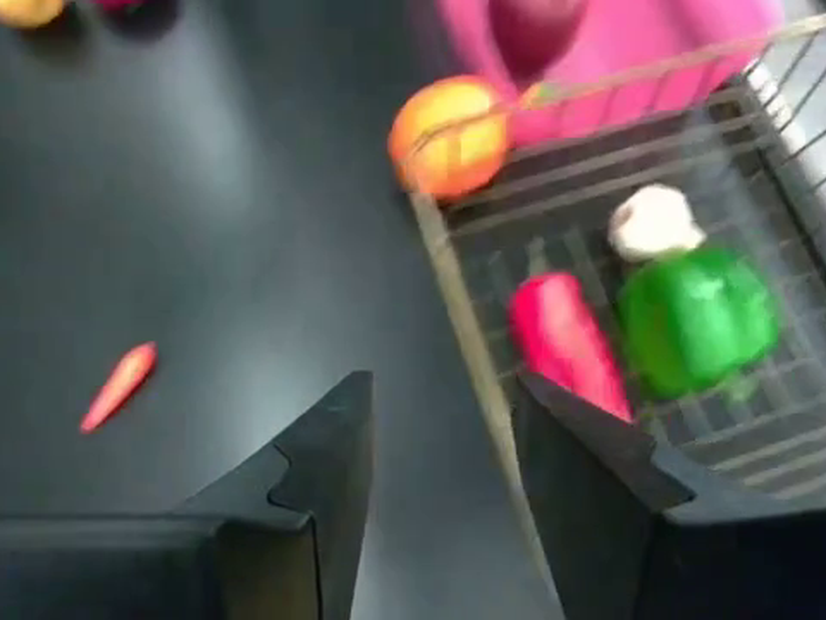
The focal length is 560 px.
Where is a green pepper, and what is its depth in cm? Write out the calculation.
Pixel: (699, 312)
Edges: (679, 253), (717, 385)
Size in pixels = √((717 - 679)² + (385 - 253)²) = 137 px
Real size ≈ 7.4 cm
Depth = focal length × real size / size in pixels = 560 × 7.4 / 137 = 30.2 cm
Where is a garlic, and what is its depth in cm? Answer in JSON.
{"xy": [653, 226], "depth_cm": 34.6}
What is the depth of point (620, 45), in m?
0.427
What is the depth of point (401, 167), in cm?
35.7
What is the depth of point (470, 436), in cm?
34.7
